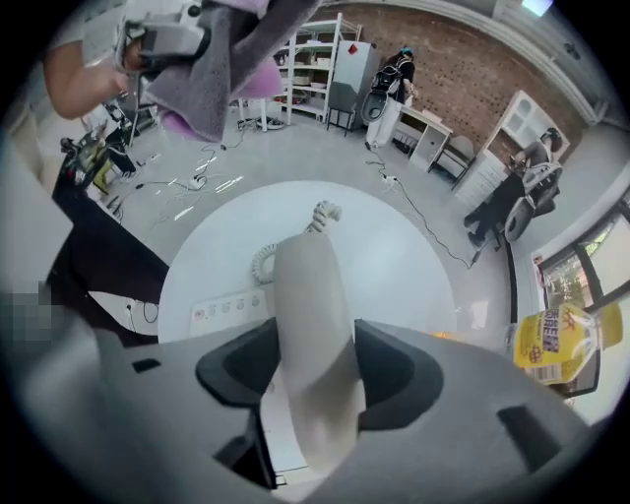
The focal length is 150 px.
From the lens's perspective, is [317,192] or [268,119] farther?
[268,119]

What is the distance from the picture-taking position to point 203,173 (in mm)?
1314

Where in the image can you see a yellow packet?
[556, 340]

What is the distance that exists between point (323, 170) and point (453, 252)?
5.311 ft

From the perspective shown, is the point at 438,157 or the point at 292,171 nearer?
the point at 292,171

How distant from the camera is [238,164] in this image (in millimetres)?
1433

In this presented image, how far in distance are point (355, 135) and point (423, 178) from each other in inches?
55.10

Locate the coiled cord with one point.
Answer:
(263, 260)

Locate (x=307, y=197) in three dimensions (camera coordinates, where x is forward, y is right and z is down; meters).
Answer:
(0.301, -0.019, -0.112)

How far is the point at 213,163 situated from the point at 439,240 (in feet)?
8.715

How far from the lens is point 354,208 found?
0.993ft

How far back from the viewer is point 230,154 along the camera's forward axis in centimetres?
155.3

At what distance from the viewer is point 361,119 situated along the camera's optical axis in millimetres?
2318

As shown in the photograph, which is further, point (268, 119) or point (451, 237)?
point (268, 119)

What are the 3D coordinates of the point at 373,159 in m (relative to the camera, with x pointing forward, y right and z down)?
(1.790, 0.787, -1.252)

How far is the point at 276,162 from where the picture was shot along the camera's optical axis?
1497 millimetres

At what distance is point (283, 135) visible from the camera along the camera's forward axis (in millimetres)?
1914

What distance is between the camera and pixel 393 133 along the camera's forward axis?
1.997 meters

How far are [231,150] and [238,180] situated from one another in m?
0.807
